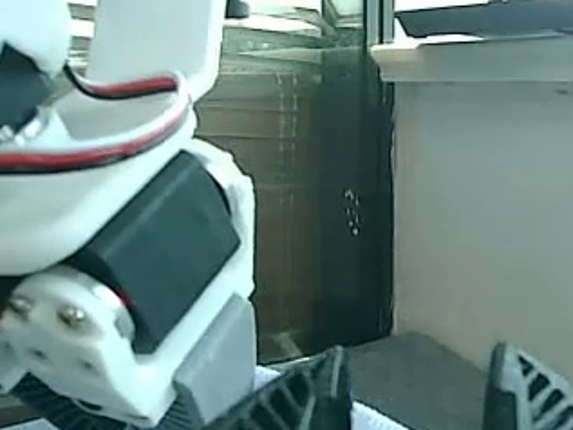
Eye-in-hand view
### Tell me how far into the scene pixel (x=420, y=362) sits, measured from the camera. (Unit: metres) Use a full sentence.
Pixel (x=420, y=362) lies at roughly 0.690 metres from the camera.

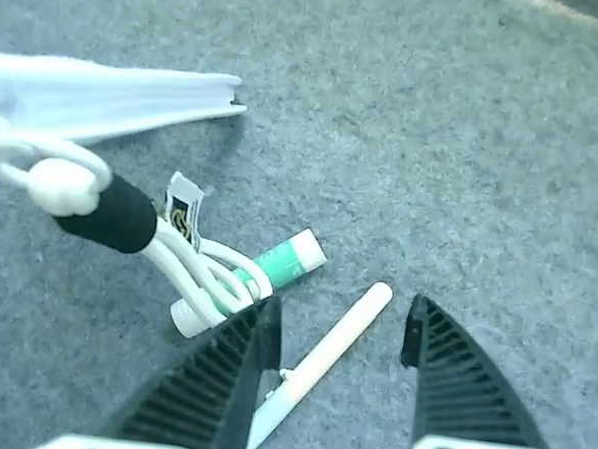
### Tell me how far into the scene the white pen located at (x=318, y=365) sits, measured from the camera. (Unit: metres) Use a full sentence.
The white pen located at (x=318, y=365) lies at roughly 0.218 metres from the camera.

